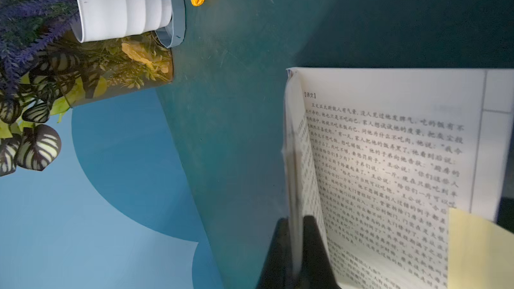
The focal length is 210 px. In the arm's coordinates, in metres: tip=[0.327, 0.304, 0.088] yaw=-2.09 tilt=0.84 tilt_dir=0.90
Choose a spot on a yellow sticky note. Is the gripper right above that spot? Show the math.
Yellow sticky note: pixel (503, 274)
Where the gripper would land: (370, 176)
Error right in the image ≈ 0.065 m
Error up in the image ≈ -0.018 m
Image right, in the arm's axes = (cos(yaw), sin(yaw)) = (cos(-2.09), sin(-2.09)) = (-0.496, -0.868)
Image up, in the arm's axes = (-sin(yaw), cos(yaw)) = (0.868, -0.496)
Move = error right * image right + error up * image up = 0.065 * (-0.496, -0.868) + (-0.018) * (0.868, -0.496) = (-0.048, -0.047) m
New position = tip + move = (0.327, 0.304) + (-0.048, -0.047) = (0.279, 0.257) m
Distance to move = sqrt((-0.048)^2 + (-0.047)^2) = 0.067 m
Lined up (within 0.02 m)? 0.067 >= 0.02, so no
